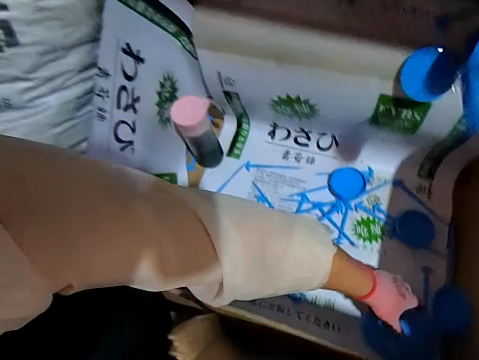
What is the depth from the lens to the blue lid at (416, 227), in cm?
68.2
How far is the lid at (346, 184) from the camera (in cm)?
73.0
